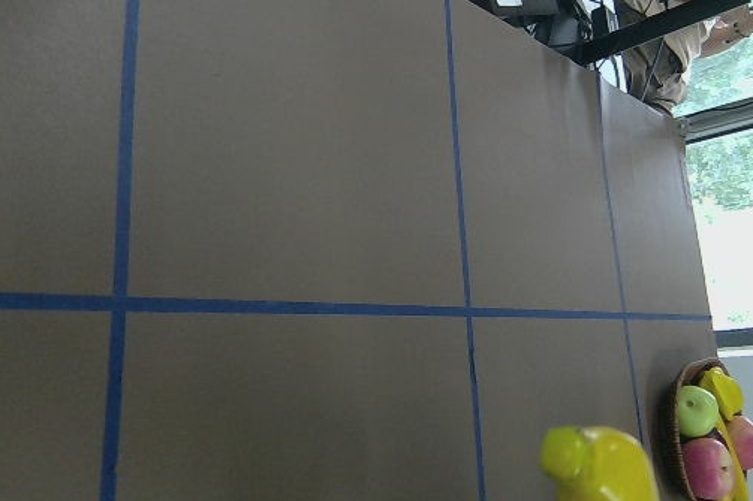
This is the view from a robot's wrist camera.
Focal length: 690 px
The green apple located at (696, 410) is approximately 0.063 m in width.
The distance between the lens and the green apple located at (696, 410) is 1.060 m.
